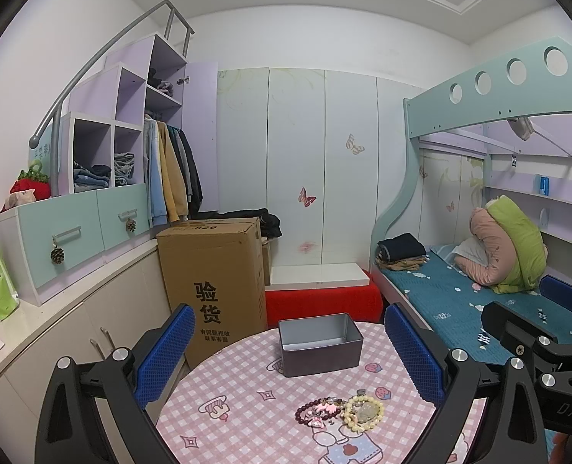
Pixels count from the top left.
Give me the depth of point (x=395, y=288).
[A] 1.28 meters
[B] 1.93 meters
A
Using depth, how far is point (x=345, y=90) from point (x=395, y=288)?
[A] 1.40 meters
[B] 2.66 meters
A
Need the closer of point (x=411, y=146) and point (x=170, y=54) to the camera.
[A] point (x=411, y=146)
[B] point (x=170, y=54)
B
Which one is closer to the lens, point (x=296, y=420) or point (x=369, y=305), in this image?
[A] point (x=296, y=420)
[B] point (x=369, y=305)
A
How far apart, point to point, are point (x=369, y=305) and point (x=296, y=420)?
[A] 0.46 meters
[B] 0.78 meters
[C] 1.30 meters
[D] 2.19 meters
C
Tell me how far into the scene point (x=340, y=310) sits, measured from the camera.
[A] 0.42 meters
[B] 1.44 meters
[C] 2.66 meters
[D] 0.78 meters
B
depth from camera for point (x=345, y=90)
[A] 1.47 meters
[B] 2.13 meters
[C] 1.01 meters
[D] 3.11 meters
A
